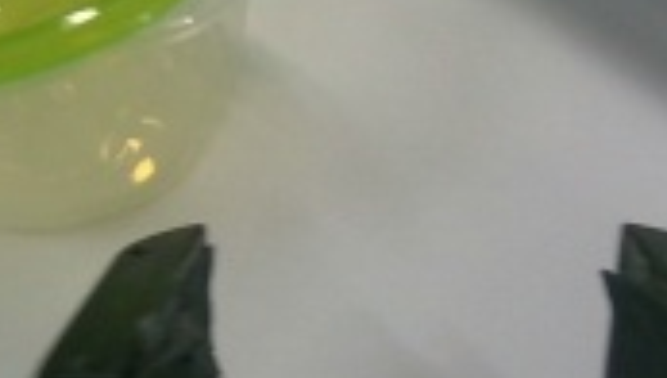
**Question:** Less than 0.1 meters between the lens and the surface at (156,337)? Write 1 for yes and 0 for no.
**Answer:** 1

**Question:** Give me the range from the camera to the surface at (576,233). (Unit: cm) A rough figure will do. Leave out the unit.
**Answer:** 16

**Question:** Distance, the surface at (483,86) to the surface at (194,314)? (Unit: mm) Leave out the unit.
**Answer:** 110

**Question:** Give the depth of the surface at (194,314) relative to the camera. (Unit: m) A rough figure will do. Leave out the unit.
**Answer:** 0.09

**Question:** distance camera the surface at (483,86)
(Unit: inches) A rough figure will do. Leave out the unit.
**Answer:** 7

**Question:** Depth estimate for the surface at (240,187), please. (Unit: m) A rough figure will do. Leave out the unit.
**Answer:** 0.17

